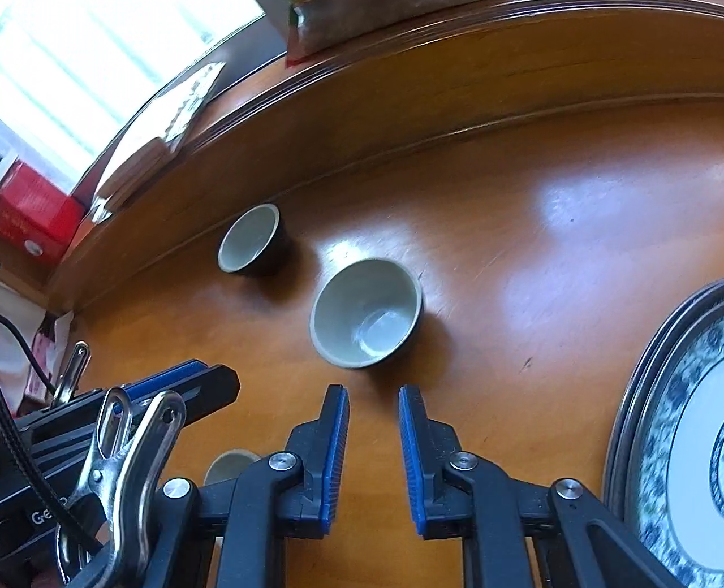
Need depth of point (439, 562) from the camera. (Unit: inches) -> 4.5 in
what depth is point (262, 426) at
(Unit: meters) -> 0.192 m
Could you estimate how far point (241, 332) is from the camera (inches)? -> 9.3 in
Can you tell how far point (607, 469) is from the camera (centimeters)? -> 9.0 cm
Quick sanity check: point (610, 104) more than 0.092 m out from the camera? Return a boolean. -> true
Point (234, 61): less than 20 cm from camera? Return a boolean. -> false
